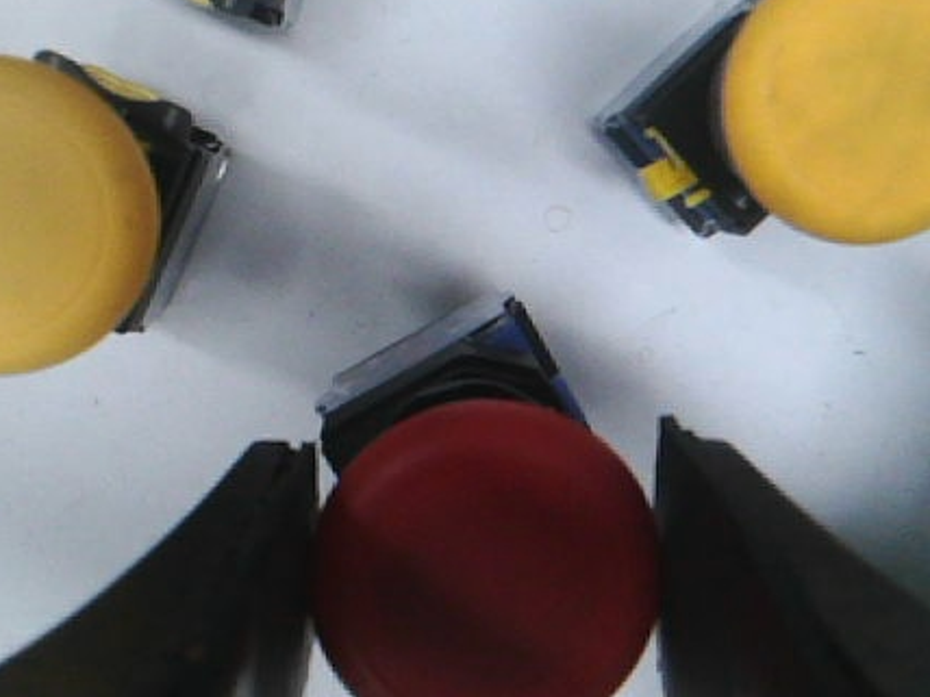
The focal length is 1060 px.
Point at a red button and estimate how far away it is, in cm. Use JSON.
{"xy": [487, 543], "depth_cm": 11.4}
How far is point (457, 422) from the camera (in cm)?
11.7
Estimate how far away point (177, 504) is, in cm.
20.7
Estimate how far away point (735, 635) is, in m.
0.097
